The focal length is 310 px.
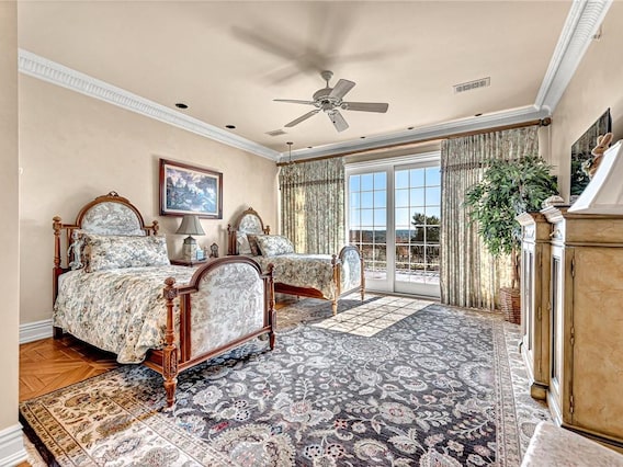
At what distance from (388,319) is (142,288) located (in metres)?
2.93

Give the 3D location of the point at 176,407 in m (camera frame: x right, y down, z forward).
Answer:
(-0.88, 1.12, 1.99)

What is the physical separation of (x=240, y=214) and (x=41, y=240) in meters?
3.03

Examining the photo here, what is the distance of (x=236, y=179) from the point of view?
18.6ft

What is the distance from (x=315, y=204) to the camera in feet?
20.6

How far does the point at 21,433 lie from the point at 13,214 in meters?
1.09

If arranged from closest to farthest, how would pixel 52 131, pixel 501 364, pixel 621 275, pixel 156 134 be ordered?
pixel 621 275
pixel 501 364
pixel 52 131
pixel 156 134

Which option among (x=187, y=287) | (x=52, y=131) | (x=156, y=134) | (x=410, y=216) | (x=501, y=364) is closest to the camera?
(x=187, y=287)

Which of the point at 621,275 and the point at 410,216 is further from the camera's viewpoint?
the point at 410,216

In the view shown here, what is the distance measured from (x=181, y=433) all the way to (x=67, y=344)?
2.19m

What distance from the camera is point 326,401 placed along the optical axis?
2.09m

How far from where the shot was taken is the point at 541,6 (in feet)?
7.80

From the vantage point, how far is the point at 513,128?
447cm

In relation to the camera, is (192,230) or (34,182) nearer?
(34,182)

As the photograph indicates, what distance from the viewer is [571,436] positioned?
96 cm

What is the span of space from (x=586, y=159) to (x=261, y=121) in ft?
12.4

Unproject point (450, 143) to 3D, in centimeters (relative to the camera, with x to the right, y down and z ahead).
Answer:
(214, -140, 495)

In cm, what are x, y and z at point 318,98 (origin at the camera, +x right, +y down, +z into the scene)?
(7, -137, 319)

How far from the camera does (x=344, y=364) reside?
2.69 m

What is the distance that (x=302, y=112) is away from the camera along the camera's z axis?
4.41 metres

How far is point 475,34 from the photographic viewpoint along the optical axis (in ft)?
8.90

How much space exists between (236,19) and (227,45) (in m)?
0.37

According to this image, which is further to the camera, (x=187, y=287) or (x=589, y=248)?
(x=187, y=287)
